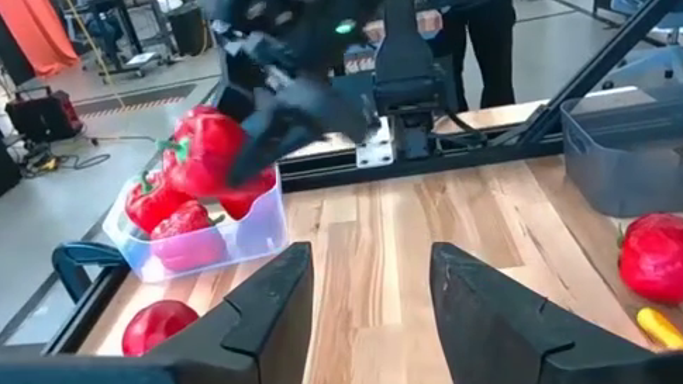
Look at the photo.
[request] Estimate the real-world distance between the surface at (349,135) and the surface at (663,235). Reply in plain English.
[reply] Taking depth into account, the surface at (349,135) and the surface at (663,235) are 25.9 cm apart.
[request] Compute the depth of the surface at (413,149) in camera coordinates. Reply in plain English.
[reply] Along the camera's viewing axis, the surface at (413,149) is 60.6 cm out.
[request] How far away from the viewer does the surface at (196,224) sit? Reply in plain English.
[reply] Relative to the camera, the surface at (196,224) sits at a depth of 50.5 cm.
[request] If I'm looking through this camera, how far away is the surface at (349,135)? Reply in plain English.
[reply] The camera is separated from the surface at (349,135) by 28.2 cm.
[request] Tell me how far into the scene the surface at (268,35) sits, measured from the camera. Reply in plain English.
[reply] Looking through the camera, the surface at (268,35) is about 29.0 cm away.
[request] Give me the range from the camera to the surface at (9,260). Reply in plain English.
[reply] The distance from the camera to the surface at (9,260) is 235.0 cm.
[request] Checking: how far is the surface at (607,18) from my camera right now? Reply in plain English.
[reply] Along the camera's viewing axis, the surface at (607,18) is 376.8 cm out.
